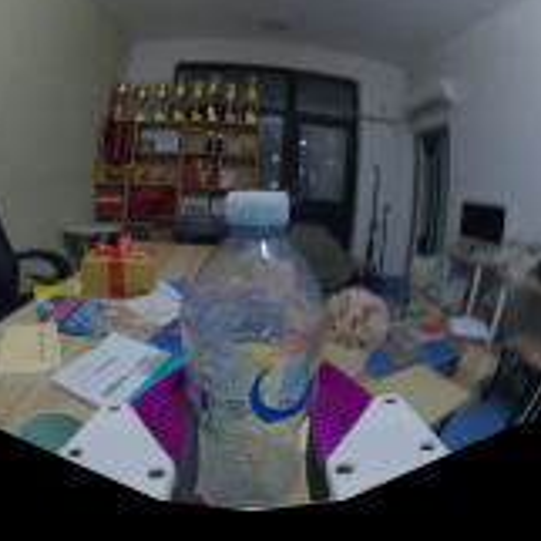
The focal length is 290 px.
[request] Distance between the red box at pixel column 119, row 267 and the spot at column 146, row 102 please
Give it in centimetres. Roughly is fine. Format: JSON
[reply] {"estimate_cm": 314}
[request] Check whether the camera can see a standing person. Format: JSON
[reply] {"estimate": false}
